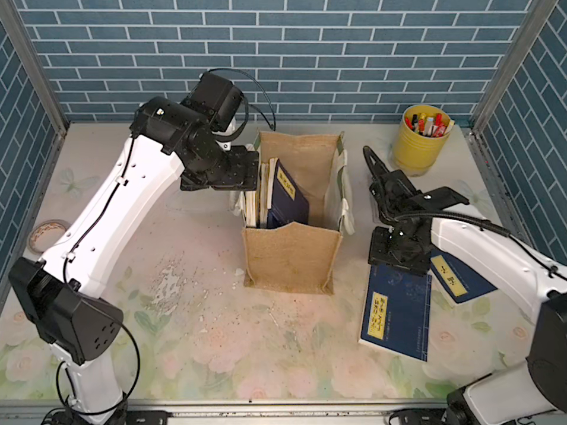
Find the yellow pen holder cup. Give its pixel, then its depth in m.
(424, 129), 1.065 m
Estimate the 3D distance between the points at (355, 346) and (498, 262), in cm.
41.7
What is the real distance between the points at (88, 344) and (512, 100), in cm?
112.7
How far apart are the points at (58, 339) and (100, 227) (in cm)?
14.2
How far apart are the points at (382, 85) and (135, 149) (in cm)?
85.3
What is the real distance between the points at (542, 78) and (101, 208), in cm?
101.4
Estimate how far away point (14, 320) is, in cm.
88.2
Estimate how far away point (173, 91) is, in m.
1.188
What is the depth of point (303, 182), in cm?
100.0
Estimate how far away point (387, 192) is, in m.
0.710
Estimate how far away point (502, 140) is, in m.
1.168
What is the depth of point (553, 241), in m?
0.971
